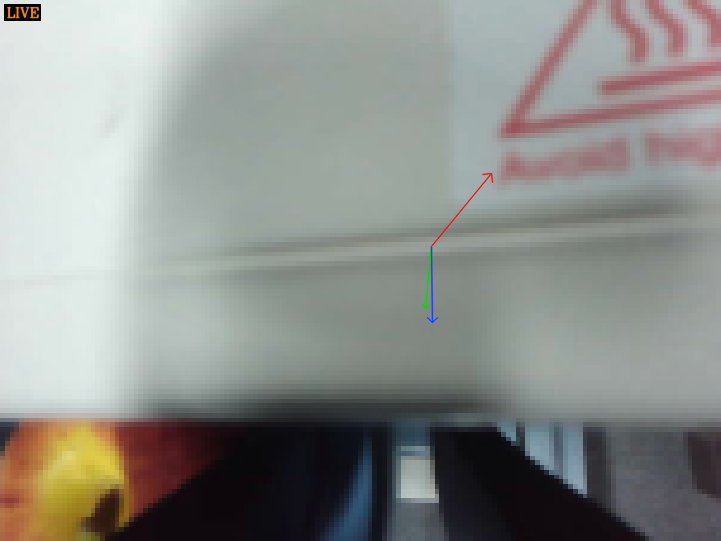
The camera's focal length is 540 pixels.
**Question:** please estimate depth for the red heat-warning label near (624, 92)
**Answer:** 8.4 centimetres

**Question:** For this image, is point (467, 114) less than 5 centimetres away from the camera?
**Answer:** No

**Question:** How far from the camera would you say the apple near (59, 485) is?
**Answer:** 11.0 centimetres

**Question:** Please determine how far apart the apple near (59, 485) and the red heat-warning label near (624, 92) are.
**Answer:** 12.7 centimetres

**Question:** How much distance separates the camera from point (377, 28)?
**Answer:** 9.5 centimetres

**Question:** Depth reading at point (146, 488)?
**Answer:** 10.5 centimetres

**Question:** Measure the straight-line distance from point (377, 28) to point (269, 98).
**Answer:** 2.3 centimetres

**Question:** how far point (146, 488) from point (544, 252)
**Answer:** 8.5 centimetres

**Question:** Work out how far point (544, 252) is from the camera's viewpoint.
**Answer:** 8.6 centimetres

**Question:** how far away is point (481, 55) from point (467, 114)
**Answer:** 1.0 centimetres

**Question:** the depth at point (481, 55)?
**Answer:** 9.0 centimetres

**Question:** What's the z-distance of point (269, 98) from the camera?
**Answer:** 10.0 centimetres

